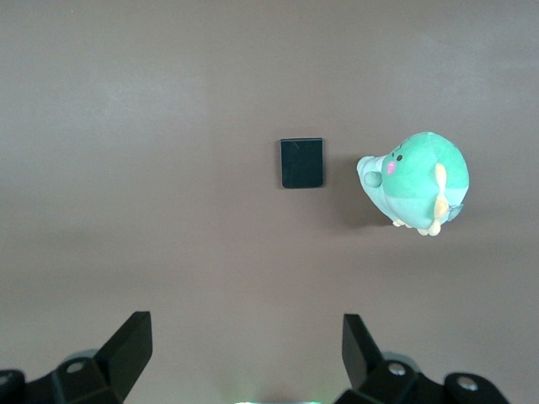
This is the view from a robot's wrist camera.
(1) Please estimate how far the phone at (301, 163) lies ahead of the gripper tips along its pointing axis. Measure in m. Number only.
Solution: 0.413
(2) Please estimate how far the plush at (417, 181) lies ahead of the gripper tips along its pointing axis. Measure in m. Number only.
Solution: 0.239
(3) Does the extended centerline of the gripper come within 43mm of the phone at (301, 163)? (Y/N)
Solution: N
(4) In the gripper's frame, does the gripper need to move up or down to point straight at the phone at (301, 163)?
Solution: up
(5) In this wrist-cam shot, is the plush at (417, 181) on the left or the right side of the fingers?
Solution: right
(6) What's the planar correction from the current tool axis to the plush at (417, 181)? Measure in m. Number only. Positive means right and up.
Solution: (0.191, 0.059)
